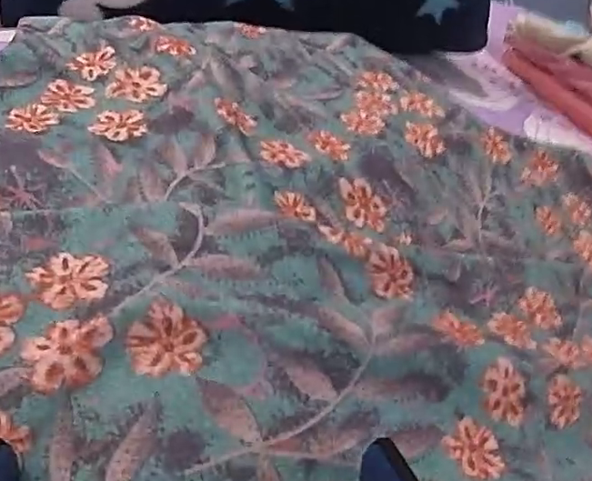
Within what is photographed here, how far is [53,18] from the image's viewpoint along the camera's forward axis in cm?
21.9

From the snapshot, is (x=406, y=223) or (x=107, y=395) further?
(x=406, y=223)

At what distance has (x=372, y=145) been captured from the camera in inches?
8.73

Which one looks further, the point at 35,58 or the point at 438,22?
the point at 438,22

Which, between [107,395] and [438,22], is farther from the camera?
[438,22]

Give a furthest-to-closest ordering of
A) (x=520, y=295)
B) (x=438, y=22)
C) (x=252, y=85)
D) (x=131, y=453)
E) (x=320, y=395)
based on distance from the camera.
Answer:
1. (x=438, y=22)
2. (x=252, y=85)
3. (x=520, y=295)
4. (x=320, y=395)
5. (x=131, y=453)

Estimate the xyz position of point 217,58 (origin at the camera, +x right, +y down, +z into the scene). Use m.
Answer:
(-0.030, -0.076, 0.224)

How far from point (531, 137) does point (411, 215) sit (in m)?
0.119

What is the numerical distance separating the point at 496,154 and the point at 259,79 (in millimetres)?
116

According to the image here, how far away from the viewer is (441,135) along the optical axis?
24.6cm

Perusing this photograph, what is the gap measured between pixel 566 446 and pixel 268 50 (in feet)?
0.659

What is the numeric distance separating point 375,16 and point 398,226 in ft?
0.495

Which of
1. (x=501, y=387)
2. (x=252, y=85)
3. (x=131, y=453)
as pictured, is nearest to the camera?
(x=131, y=453)

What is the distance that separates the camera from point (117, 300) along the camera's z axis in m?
0.130

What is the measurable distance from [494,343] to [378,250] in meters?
0.047

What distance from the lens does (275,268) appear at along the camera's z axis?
0.155 metres

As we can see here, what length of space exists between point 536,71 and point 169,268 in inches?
16.37

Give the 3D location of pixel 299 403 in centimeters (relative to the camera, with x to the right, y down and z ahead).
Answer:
(0.1, 3.7, 12.6)

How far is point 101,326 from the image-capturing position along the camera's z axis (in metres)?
0.123

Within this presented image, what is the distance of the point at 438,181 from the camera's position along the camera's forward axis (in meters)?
0.225

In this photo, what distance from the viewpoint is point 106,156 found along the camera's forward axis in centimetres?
16.7

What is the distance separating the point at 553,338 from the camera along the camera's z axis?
18.1 cm

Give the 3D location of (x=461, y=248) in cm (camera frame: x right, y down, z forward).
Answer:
(6.3, 0.2, 20.7)
